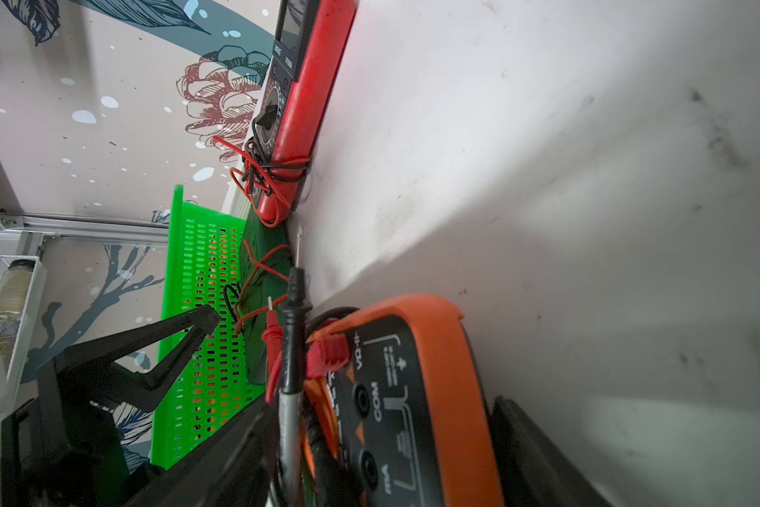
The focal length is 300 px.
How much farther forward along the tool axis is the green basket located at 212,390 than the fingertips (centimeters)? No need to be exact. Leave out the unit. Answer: 13
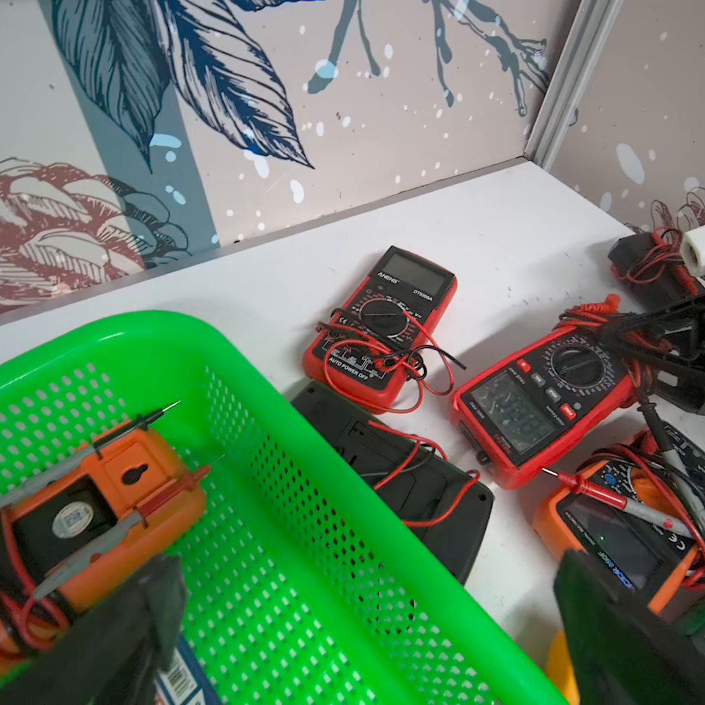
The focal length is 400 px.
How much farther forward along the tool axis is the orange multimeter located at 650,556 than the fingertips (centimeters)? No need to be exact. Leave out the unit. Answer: 11
